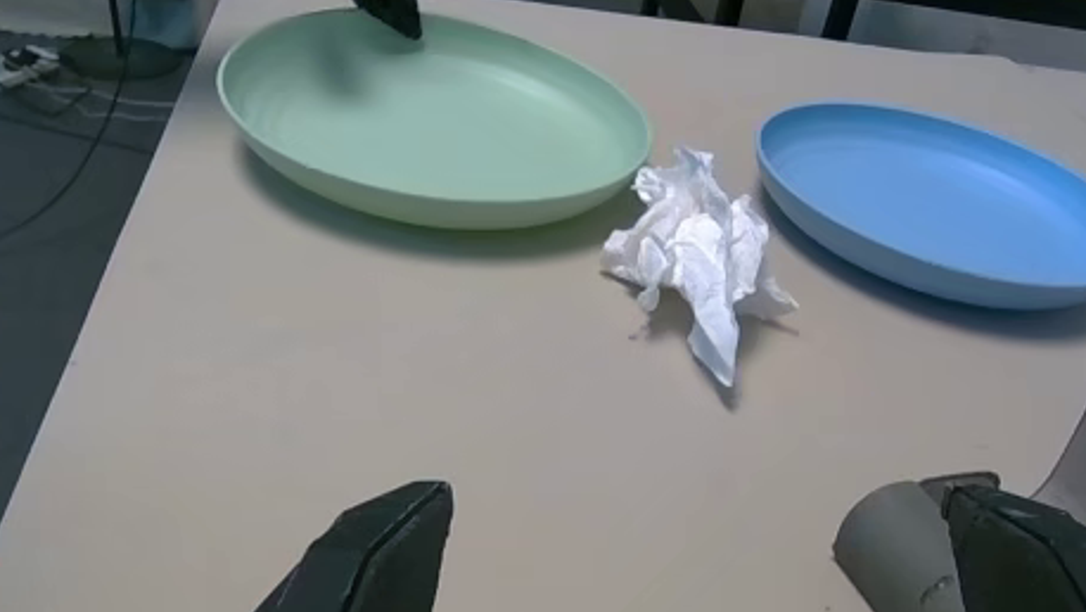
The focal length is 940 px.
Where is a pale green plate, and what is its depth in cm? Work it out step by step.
Location: (470, 126)
Edge pixels: (220, 78), (640, 162)
Size in pixels = sqrt((640 - 220)^2 + (162 - 78)^2) = 428 px
Physical size: about 18.3 cm
Depth = focal length * physical size / size in pixels = 940 * 18.3 / 428 = 40.2 cm
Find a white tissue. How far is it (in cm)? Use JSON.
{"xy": [695, 243], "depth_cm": 34.5}
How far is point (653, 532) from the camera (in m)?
0.260
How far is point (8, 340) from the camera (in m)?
1.388
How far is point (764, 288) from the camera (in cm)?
34.2
